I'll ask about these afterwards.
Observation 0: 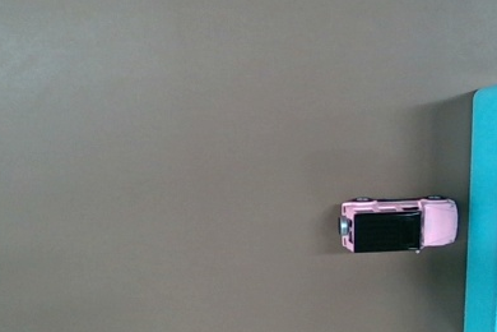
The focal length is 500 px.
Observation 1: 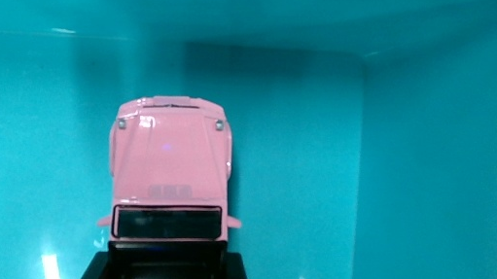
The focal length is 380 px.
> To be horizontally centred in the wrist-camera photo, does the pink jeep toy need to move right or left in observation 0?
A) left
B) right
A) left
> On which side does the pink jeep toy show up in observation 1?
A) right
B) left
B) left
